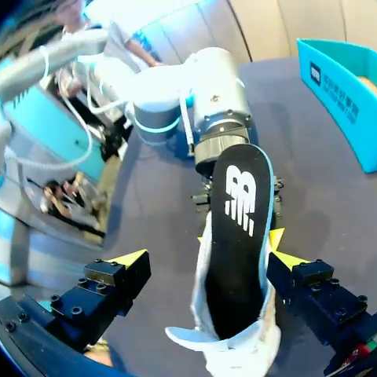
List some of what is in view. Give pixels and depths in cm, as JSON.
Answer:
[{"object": "insole", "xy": [241, 213], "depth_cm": 13.6}]

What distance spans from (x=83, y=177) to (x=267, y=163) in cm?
204.1

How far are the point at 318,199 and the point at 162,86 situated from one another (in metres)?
0.317

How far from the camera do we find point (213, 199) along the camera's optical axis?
160mm

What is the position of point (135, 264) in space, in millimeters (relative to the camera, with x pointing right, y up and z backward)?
(-34, -46, -92)

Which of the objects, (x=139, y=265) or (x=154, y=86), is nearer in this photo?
(x=139, y=265)

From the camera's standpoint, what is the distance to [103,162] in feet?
7.855

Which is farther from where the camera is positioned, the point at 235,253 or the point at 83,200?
the point at 83,200

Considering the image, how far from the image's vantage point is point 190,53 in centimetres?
133.4

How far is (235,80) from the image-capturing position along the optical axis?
225 mm

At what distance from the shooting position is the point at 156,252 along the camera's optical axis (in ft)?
1.050

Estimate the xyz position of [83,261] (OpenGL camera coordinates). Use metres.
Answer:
(-0.477, -0.309, -0.571)

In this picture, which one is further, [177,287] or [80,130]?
[80,130]

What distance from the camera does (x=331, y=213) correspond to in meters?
0.186

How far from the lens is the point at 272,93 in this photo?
36.2cm

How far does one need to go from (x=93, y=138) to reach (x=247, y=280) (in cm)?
275.7

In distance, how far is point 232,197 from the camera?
143mm

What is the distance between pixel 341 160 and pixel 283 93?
252 mm
